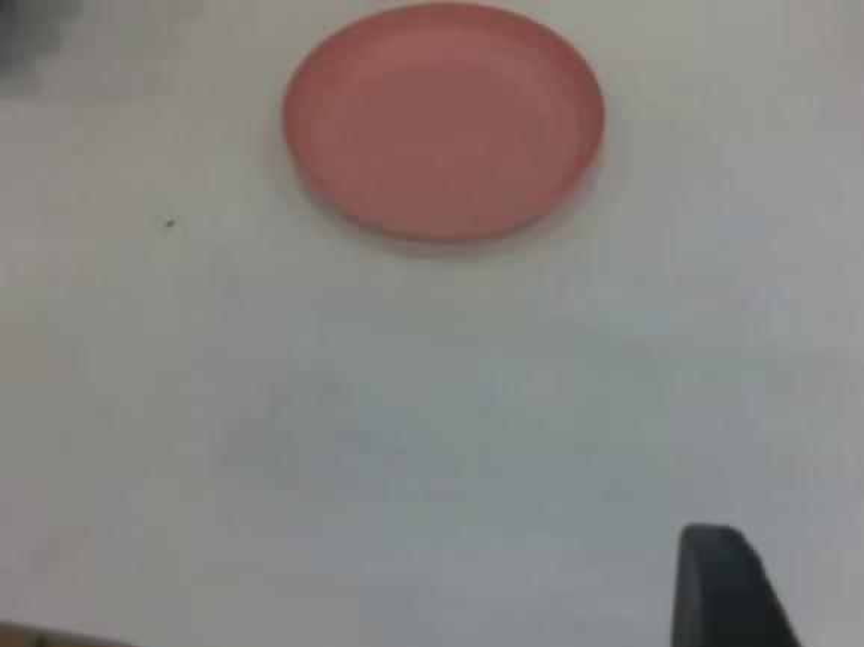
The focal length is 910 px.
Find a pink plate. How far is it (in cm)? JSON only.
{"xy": [443, 120], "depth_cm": 59.3}
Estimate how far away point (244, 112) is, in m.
0.60
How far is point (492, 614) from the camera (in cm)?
43.1
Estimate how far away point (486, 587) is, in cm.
43.7
